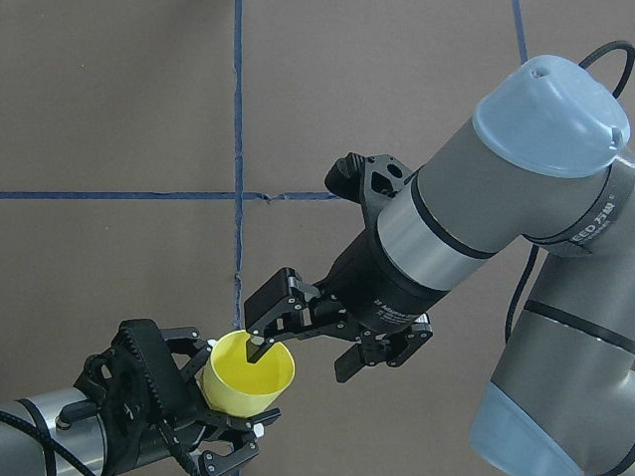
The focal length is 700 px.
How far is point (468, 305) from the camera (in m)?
0.85
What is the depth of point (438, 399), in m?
0.81
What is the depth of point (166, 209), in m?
0.89
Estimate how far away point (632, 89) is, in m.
0.96
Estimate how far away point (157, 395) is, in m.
0.47
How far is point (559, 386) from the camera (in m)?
0.44
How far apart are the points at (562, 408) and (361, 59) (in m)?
0.67
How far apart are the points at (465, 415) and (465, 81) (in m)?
0.47
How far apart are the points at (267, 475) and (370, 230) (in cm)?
38.5
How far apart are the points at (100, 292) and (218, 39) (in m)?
0.40
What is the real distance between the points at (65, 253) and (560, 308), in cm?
60.7
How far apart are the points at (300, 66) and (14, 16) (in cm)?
41.2
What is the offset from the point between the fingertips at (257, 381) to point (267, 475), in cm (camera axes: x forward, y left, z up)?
12.6, -1.2, -12.3
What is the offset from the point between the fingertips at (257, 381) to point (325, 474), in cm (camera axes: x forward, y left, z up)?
12.9, -7.7, -12.2
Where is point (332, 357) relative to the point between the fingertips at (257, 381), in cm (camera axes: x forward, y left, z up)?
17.6, -9.0, 0.4
